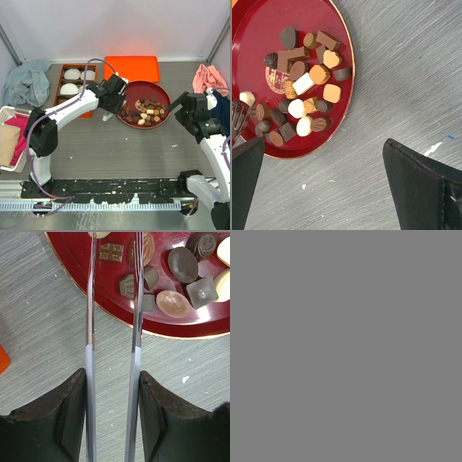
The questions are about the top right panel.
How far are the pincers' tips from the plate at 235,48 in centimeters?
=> about 36.3 centimeters
